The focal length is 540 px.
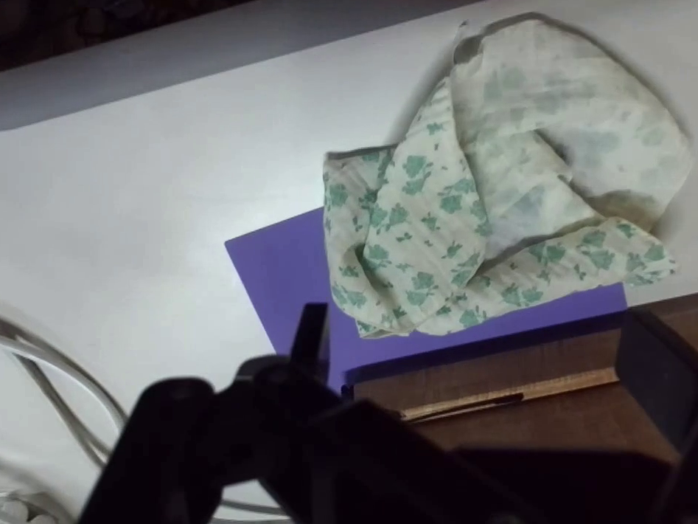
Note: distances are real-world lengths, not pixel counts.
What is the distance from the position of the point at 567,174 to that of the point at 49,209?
1.134 feet

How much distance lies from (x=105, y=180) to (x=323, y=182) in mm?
146

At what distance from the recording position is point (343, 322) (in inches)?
15.80

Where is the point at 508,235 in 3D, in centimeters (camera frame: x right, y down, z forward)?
(10.8, -1.8, 36.3)

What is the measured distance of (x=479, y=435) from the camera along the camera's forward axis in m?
0.359

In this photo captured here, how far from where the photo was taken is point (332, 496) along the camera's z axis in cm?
9.8

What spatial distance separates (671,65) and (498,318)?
203 millimetres

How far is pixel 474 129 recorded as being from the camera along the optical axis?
0.338 meters

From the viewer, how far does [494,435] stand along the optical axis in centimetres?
35.7

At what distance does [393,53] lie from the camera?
33.7cm

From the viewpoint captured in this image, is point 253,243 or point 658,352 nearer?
point 658,352

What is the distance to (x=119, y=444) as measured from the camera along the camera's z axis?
3.71 inches

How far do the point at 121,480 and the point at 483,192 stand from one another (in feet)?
0.981

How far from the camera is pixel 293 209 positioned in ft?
1.229

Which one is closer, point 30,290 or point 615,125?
point 615,125

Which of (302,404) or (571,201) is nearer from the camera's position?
(302,404)

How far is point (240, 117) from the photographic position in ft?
1.160

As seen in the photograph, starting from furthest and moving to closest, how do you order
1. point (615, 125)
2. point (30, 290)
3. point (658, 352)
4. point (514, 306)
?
point (30, 290)
point (514, 306)
point (615, 125)
point (658, 352)

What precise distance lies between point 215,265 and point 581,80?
269 mm

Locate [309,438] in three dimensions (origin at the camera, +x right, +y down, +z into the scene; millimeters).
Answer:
(-7, 31, 95)

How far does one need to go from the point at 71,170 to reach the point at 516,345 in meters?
0.335

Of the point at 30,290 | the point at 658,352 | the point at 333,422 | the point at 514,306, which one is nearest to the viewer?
the point at 333,422

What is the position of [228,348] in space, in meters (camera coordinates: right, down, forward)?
(-0.092, 0.066, 0.416)
